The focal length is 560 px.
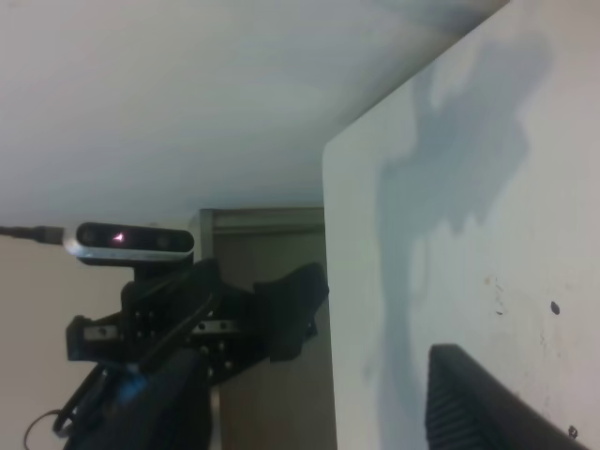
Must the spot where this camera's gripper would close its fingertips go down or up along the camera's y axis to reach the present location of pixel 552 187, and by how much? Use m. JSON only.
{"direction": "up", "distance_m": 0.058}

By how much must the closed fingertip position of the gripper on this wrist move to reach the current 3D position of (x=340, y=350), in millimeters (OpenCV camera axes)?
(52, 129, 625)

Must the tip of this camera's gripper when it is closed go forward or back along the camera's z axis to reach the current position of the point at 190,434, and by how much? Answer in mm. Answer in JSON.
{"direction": "back", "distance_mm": 20}

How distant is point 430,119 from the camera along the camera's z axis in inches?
20.29

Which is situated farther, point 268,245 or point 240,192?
point 268,245

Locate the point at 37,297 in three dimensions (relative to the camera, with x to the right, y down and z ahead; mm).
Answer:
(-482, 127, 1055)

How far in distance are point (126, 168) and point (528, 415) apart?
0.734 meters

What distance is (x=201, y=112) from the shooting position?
0.598m

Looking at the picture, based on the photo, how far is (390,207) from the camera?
1.939ft

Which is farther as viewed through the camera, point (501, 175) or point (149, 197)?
point (149, 197)

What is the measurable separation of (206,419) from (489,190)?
36.7 centimetres

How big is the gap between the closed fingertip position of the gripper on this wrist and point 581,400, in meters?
0.291

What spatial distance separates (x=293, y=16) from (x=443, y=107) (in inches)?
6.12

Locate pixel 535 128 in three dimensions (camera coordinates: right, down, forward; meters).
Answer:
(0.160, -0.067, 0.383)

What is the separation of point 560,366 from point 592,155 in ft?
0.437

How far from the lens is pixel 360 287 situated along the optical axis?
675mm

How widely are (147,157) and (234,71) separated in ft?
0.835

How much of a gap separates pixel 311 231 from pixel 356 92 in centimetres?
60.8

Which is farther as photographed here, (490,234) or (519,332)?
(490,234)

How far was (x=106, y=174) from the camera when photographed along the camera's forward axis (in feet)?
2.568

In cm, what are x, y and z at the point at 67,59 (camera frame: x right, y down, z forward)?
(-18.4, -13.5, 45.6)

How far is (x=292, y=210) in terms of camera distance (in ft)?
3.779

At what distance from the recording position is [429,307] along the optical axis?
1.680 ft

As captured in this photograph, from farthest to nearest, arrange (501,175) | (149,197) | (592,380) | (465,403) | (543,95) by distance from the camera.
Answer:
(149,197), (501,175), (543,95), (592,380), (465,403)

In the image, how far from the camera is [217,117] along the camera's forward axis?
0.614m

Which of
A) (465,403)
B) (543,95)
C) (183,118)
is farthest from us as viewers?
(183,118)

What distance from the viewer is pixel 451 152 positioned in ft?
1.588
